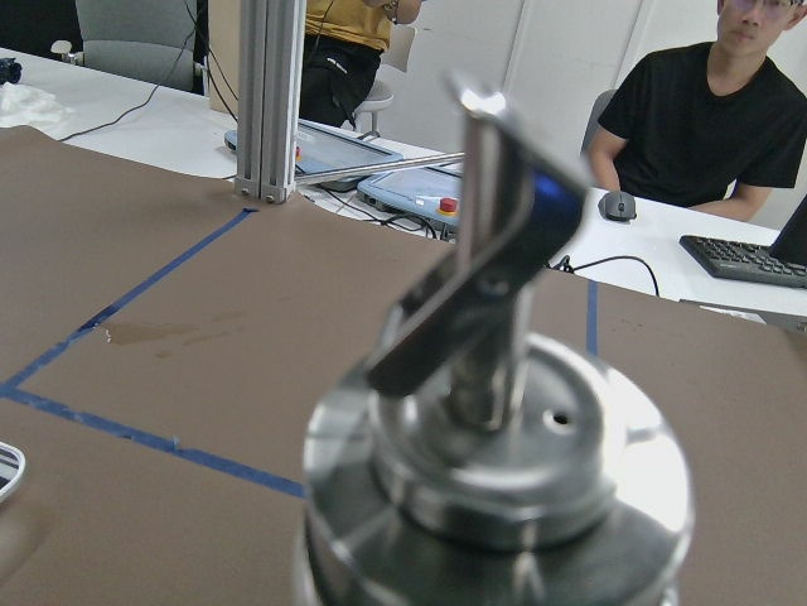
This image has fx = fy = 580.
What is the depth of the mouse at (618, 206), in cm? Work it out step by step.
Physical span: about 6.8 cm
Endpoints: (598, 206), (634, 206)
Span in pixels = 634 - 598 = 36 px
Distance from the camera = focal length * physical span / span in pixels = 580 * 6.8 / 36 = 109.6 cm
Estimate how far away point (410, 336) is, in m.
0.12
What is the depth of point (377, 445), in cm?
13.0
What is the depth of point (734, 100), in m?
1.47
